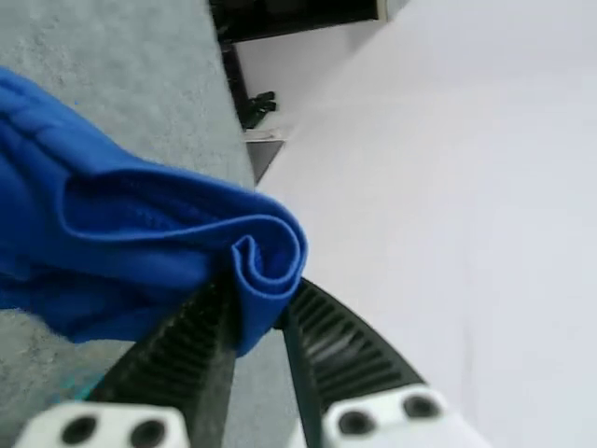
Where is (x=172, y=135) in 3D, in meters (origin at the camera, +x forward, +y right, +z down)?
(0.337, -0.096, -0.067)

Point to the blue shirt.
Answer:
(262, 257)

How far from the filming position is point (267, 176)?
4.176 ft

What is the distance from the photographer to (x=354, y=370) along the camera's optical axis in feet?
0.302

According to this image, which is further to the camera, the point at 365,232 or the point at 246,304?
the point at 365,232

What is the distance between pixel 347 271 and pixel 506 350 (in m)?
0.314

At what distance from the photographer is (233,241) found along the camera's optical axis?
0.130m

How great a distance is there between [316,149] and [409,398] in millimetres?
1277

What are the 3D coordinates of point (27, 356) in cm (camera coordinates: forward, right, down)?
(23.4, -14.7, 7.5)

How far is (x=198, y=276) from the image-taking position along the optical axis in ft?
0.429

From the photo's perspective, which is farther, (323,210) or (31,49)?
(323,210)

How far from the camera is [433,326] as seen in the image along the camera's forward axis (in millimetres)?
678

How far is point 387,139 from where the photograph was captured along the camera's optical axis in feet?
4.111

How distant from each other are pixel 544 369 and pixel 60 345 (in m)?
0.587

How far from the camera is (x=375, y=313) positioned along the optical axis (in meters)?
0.730

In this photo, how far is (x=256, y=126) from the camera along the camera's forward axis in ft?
5.526

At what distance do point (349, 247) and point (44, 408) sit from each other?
70.3cm

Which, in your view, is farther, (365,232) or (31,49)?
(365,232)
